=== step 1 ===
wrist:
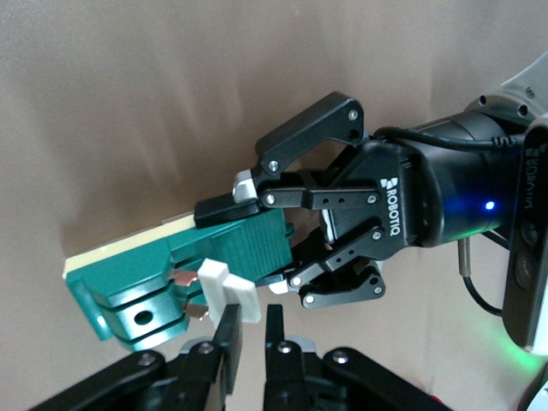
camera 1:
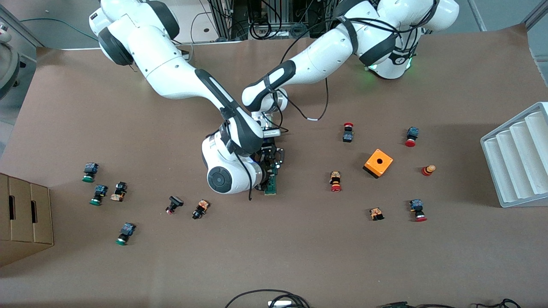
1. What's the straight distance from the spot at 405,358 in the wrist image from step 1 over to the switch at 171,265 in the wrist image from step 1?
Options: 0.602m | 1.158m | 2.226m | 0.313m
0.313m
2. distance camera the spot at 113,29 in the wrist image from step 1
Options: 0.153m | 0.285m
0.153m
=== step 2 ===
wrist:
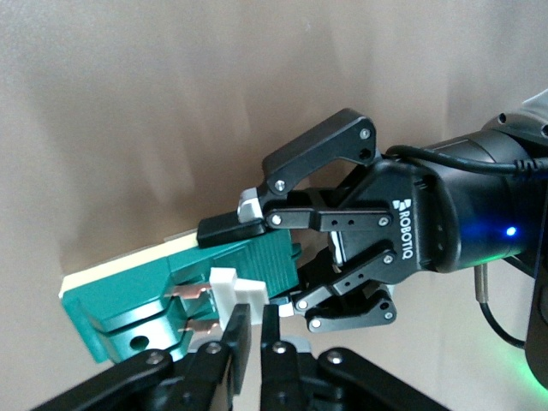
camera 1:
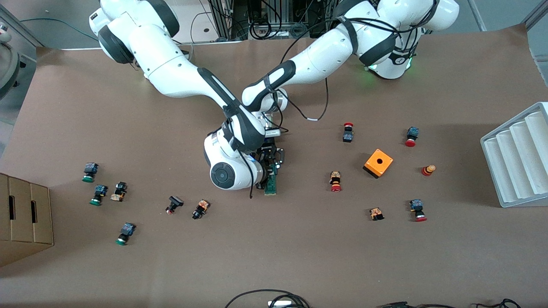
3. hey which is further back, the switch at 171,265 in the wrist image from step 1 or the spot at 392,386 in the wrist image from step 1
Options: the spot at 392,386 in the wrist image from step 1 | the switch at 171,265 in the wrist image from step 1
the switch at 171,265 in the wrist image from step 1
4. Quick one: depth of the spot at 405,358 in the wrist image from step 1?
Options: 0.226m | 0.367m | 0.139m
0.367m
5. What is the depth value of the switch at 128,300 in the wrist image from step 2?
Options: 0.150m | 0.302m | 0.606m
0.150m
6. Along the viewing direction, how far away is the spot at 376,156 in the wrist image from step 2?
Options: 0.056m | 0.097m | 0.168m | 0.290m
0.168m
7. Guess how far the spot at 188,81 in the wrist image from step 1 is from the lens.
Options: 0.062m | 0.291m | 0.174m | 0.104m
0.174m
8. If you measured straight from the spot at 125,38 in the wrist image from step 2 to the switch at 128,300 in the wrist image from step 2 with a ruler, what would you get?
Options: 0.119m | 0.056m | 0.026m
0.119m
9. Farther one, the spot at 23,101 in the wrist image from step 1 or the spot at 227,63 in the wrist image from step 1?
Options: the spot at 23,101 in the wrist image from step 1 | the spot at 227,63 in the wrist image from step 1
the spot at 227,63 in the wrist image from step 1
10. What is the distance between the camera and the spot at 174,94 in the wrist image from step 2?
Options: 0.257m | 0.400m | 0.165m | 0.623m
0.165m
